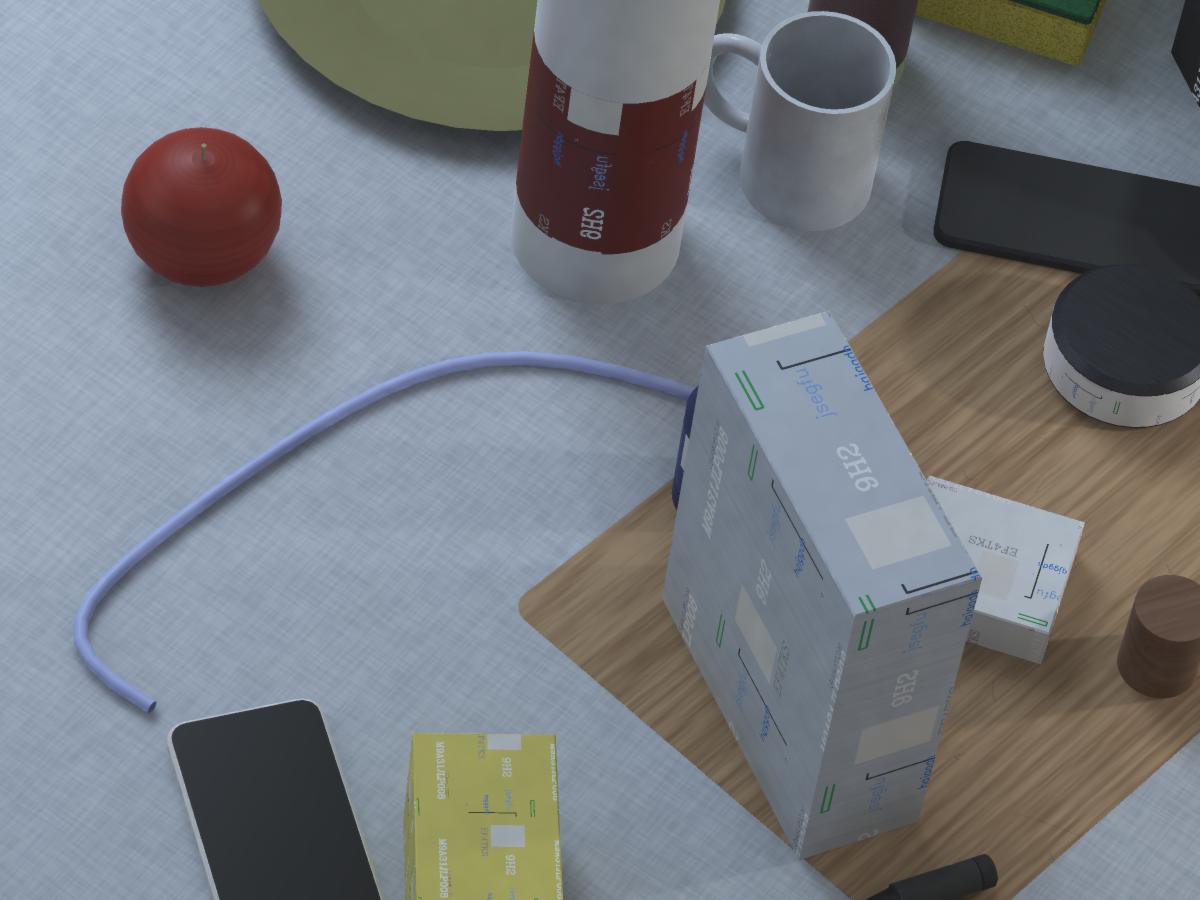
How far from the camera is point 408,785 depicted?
87.28 inches

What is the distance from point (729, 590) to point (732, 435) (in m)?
0.10

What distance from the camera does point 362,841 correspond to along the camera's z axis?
7.328 ft

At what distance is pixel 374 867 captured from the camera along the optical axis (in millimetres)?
2235

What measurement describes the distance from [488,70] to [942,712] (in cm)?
51.0

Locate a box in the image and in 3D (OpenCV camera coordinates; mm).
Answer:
(817,583), at (97, 59, 2132)

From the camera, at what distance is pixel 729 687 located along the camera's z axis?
7.491ft

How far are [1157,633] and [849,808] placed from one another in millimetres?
180

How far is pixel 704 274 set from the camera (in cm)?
247.0

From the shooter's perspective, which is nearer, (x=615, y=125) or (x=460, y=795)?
(x=460, y=795)

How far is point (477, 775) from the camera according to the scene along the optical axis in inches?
85.91

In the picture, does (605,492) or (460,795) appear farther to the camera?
(605,492)

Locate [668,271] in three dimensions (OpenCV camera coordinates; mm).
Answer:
(35, -92, 2463)

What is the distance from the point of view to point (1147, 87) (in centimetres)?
257.6

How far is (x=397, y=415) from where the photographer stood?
94.35 inches

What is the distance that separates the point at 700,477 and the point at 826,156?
271mm

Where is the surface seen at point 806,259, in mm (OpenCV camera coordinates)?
(107, -98, 2482)

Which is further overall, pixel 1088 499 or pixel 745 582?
pixel 1088 499
